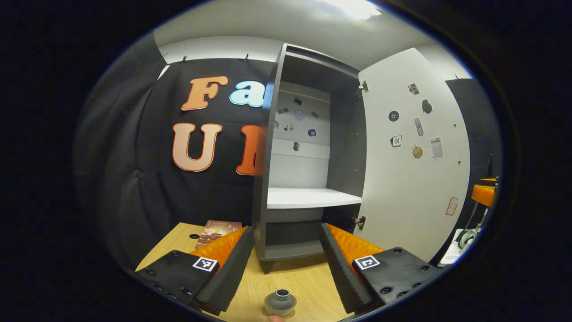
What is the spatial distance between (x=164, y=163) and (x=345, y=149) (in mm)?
982

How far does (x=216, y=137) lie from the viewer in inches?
27.14

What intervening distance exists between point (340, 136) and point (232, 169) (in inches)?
22.42

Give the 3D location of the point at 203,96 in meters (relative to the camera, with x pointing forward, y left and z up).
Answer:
(0.672, 0.494, 0.464)

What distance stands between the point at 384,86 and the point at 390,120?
0.493 feet

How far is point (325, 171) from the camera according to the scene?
69.2 cm

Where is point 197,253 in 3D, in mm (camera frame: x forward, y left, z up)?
(76, 69, -80)

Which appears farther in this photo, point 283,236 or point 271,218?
point 271,218

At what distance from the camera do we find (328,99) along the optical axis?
71.0 centimetres

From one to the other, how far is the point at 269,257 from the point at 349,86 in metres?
0.85

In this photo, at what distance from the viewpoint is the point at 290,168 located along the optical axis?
2.141ft

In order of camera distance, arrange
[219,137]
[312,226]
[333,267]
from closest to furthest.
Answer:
[333,267], [312,226], [219,137]

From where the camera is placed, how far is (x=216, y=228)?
495 millimetres

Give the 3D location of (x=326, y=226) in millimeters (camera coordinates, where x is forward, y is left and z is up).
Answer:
(140, -46, -78)

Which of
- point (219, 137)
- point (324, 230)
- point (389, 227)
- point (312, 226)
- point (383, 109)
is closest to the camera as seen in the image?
point (324, 230)

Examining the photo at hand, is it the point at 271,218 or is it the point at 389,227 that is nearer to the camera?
the point at 389,227

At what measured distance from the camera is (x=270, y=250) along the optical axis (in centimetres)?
39.6

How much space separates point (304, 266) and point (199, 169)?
0.72 m

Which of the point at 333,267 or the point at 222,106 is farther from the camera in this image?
the point at 222,106

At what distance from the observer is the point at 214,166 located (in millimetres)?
686

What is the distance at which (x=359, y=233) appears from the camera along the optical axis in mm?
407

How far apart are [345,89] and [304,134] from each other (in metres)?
0.34

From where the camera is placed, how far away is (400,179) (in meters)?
0.30
